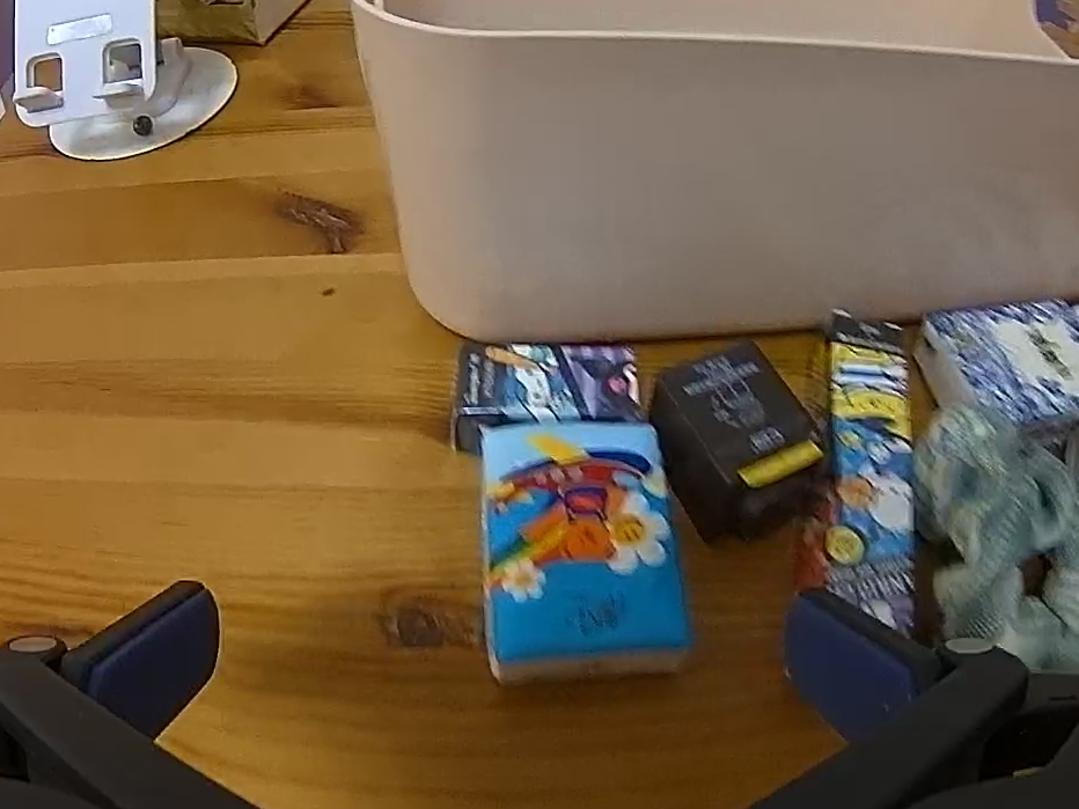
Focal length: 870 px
Query: To list the long yellow-blue pack seen at (865, 488) ahead of the teal scrunchie when naming things across the image from one edge to the other, which edge, right or left, do you begin at?
(A) left (B) right
Result: A
Query: Turn this picture upside down. Is the teal scrunchie then on the left or right of the bright blue cartoon pack seen at (581, 546)?
(A) left (B) right
Result: A
Query: Someone named the side of the bright blue cartoon pack seen at (581, 546) that the long yellow-blue pack seen at (865, 488) is on and got it wrong. Which side did they name, left or right?
(A) right (B) left
Result: B
